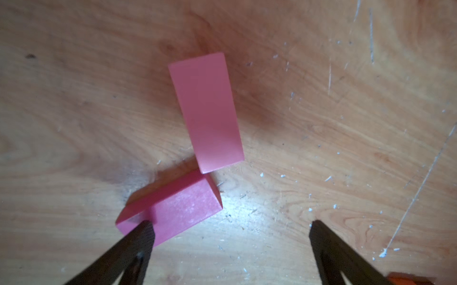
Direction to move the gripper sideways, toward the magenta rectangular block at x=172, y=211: left.
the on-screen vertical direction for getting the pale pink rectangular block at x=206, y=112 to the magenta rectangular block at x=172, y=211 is down
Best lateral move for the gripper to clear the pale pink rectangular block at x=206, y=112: right.
